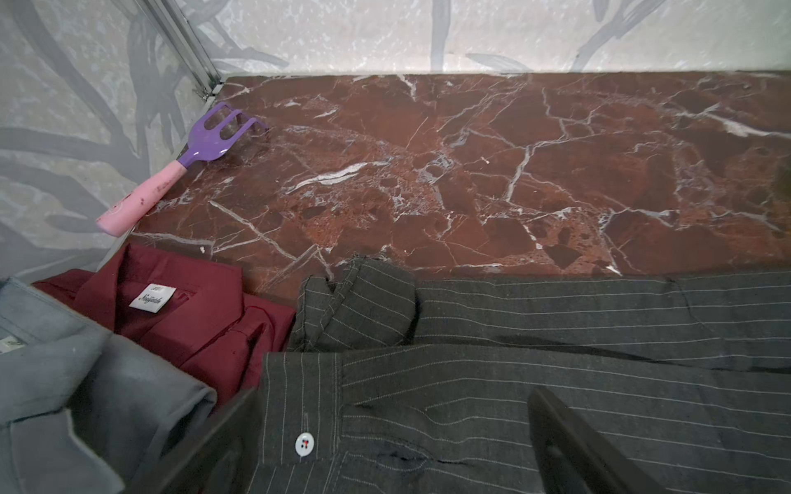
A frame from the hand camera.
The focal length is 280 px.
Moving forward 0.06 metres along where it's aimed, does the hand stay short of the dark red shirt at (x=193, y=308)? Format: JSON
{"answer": true}
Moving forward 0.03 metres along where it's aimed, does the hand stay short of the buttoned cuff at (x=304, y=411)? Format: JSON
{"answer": true}
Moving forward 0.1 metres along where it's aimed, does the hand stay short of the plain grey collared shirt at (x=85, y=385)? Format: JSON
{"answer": false}
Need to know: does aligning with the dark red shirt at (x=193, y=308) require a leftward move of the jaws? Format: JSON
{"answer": true}
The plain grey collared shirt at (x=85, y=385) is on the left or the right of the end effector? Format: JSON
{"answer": "left"}
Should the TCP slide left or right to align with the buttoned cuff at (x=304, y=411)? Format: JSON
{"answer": "left"}
